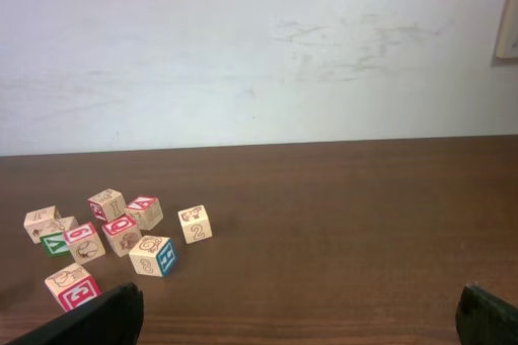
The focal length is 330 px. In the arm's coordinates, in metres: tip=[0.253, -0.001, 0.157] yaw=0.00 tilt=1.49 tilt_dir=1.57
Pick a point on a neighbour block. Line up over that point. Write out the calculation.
Neighbour block: pixel (72, 284)
Spot straight below the gripper: below the picture
Error right in the picture ≈ -0.210 m
Error up in the picture ≈ 0.141 m
Picture right, in the arm's axes = (cos(yaw), sin(yaw)) = (cos(0.00), sin(0.00)) = (1.000, 0.000)
Picture up, in the arm's axes = (-sin(yaw), cos(yaw)) = (0.000, 1.000)
Move = error right × picture right + error up × picture up = -0.210 × (1.000, 0.000) + 0.141 × (0.000, 1.000) = (-0.210, 0.141) m
Target = tip + move = (0.253, -0.001) + (-0.210, 0.141) = (0.043, 0.140) m
Length of the move = √((-0.210)² + 0.141²) = 0.253 m
Lined up before the move (within 0.02 m)? 0.253 ≥ 0.02, so no
